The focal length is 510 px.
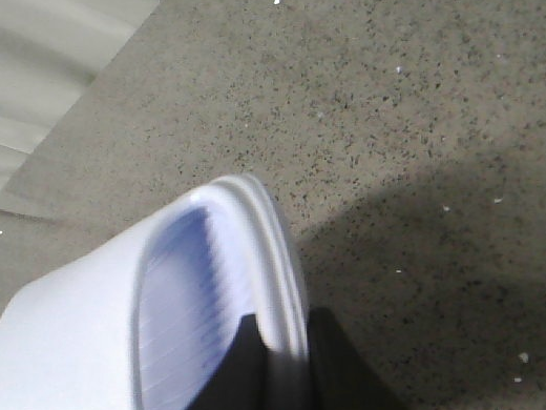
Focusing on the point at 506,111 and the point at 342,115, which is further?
the point at 342,115

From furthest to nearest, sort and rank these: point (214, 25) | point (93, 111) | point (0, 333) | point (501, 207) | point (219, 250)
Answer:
point (93, 111)
point (214, 25)
point (501, 207)
point (0, 333)
point (219, 250)

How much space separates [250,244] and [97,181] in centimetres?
48.8

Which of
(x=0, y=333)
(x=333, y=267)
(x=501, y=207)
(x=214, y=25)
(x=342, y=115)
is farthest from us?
(x=214, y=25)

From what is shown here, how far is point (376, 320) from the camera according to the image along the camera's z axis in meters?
0.245

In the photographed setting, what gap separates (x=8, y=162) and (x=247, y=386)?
829mm

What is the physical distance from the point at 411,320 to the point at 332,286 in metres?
0.052

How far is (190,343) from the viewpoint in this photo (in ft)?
0.524

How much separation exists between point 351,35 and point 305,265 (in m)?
0.141

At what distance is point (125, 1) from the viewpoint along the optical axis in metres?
0.552

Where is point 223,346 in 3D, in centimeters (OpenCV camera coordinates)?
(-1.5, 4.3, 15.6)

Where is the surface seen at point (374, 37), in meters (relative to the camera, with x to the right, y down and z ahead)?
(0.058, -0.096, 0.296)

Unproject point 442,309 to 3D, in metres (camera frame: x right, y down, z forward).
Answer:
(0.073, 0.045, 0.221)

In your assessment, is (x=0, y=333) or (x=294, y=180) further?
(x=294, y=180)

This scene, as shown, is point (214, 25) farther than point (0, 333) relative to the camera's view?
Yes

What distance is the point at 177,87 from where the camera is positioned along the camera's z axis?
1.548 ft

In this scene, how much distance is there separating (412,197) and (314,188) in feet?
0.226

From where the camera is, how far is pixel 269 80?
36.4 centimetres

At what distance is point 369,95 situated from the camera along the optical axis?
0.944 feet

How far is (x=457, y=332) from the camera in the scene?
21.3 centimetres

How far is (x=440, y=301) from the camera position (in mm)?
222

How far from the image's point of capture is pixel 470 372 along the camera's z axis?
205 millimetres
